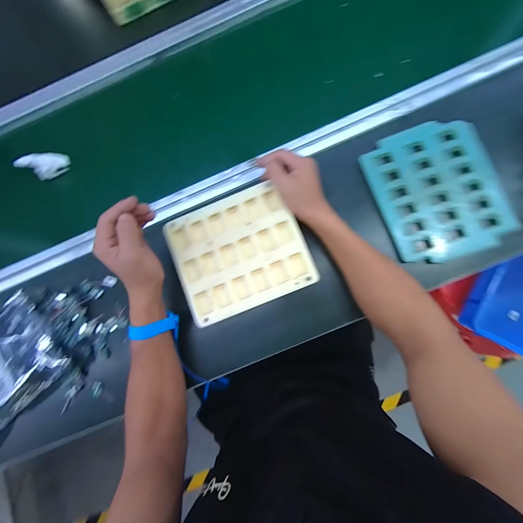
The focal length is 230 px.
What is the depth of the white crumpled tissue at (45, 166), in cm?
47.1
